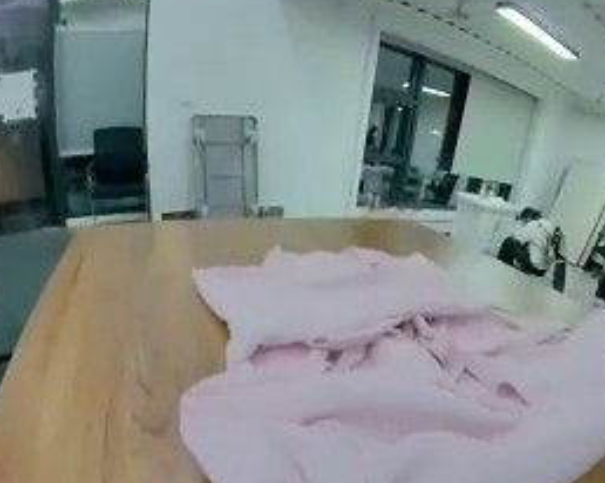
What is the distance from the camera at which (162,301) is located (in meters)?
0.504

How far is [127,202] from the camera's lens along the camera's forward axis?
11.403 ft

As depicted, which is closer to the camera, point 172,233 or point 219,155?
point 172,233

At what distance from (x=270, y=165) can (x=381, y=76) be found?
1.970 metres

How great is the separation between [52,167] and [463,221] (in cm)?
479.3

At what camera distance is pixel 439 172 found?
531.8 cm

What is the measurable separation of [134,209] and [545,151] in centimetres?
644.0

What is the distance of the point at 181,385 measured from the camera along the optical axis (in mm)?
332

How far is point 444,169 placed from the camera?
5321mm

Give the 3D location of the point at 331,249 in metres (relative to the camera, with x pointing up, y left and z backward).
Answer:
(-0.017, -0.065, -0.800)

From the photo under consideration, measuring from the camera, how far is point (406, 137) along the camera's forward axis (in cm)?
493.3

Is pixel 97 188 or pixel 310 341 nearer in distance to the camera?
pixel 310 341

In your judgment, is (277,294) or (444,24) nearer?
(277,294)

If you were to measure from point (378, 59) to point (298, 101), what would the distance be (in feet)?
4.600

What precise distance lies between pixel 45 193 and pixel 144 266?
3.669 m

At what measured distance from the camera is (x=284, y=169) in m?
4.035

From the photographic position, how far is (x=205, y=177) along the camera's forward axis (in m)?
3.636

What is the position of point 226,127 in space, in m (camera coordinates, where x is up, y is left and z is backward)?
(1.147, 0.756, -3.604)

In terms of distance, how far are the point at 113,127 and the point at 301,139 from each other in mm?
1926

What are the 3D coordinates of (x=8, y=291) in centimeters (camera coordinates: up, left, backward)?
(-23.7, 208.5, -214.5)

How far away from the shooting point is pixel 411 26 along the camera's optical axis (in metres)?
4.067

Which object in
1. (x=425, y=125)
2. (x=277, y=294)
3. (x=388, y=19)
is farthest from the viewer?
(x=425, y=125)

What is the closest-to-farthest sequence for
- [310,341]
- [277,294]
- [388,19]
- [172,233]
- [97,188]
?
1. [310,341]
2. [277,294]
3. [172,233]
4. [97,188]
5. [388,19]
